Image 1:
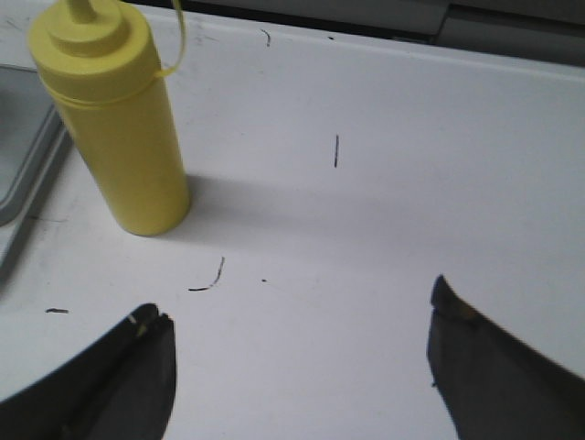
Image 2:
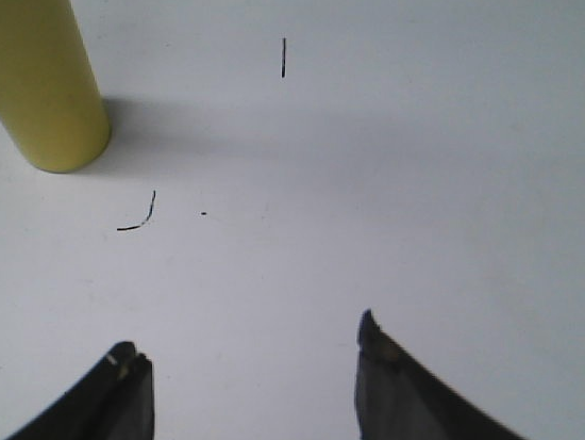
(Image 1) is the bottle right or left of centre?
left
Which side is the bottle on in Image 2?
left
